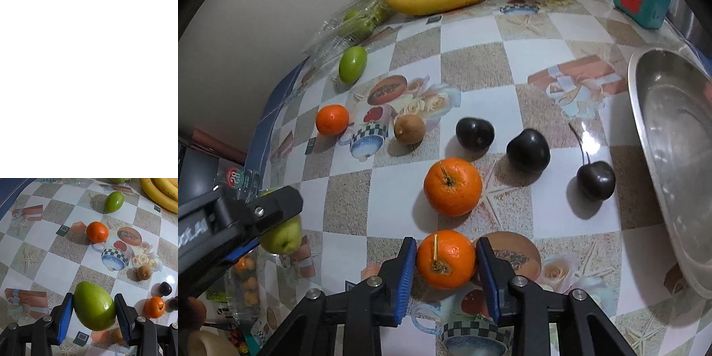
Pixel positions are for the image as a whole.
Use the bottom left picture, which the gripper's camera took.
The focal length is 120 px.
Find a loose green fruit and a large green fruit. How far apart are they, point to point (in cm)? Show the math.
Loose green fruit: at (113, 202), depth ~ 21.9 cm
Large green fruit: at (94, 305), depth ~ 9.5 cm
Gap across the image ~ 16.6 cm
Depth gap = 21.9 - 9.5 = 12.4 cm
Total distance = sqrt(gap across the image**2 + depth gap**2) = sqrt(16.6**2 + 12.4**2) = 20.7 cm
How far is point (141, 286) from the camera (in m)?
0.203
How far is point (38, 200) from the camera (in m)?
0.250
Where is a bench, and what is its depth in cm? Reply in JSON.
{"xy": [59, 267], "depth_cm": 20.7}
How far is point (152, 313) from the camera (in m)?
0.166
